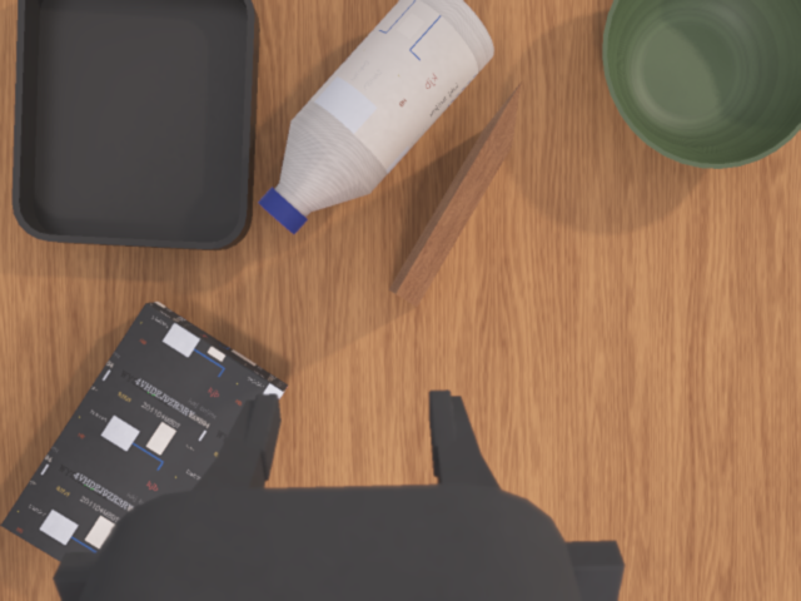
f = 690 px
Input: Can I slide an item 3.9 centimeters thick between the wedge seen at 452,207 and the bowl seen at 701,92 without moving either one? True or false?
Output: True.
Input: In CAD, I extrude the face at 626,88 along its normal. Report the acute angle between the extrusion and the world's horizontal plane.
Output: 48 deg.
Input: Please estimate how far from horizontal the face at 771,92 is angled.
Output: 47 deg.
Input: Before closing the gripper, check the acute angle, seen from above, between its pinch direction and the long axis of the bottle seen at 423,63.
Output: 47 deg.
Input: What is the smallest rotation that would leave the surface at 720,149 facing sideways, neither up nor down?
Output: 37 deg.
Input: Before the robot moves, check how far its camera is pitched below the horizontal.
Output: 87 deg.
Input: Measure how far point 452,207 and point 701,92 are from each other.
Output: 22.5 centimeters.
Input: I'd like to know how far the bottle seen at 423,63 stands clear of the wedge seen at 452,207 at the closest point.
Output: 2.6 centimeters.
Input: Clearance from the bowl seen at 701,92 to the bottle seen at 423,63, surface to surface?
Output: 6.7 centimeters.
